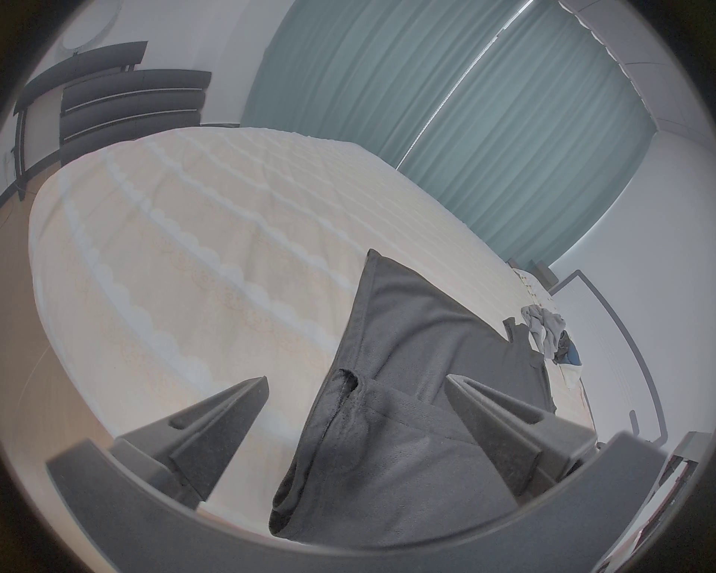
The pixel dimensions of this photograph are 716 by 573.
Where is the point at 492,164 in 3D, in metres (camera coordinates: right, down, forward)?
(1.037, -0.947, 1.139)

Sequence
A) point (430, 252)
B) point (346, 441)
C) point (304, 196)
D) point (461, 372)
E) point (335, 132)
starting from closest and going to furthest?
point (346, 441) < point (461, 372) < point (304, 196) < point (430, 252) < point (335, 132)

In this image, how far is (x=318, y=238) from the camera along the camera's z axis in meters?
0.244

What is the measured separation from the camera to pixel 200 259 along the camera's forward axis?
13.9 centimetres

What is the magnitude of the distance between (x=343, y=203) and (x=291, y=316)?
26.7 centimetres

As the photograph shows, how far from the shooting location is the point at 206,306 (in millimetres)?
122

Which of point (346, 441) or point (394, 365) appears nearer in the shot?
point (346, 441)

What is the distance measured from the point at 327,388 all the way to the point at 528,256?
217.9 cm

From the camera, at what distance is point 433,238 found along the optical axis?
0.515m

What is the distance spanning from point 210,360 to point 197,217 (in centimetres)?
15.1

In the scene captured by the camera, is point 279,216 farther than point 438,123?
No

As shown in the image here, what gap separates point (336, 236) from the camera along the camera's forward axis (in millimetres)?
269

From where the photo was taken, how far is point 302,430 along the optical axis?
109 millimetres

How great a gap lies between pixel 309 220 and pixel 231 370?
8.33 inches

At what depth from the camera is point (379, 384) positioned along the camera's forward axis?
154mm

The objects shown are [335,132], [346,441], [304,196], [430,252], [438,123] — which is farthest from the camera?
[335,132]

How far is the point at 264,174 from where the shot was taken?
0.927ft

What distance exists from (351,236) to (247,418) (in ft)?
0.854

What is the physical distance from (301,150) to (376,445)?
24.97 inches

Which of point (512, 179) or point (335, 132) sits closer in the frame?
point (512, 179)

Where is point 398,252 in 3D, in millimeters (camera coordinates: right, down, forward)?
(73, -62, 337)

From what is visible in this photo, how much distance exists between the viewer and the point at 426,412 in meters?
0.157

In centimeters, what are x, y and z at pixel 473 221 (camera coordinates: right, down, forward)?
(98.3, -56.4, 144.2)
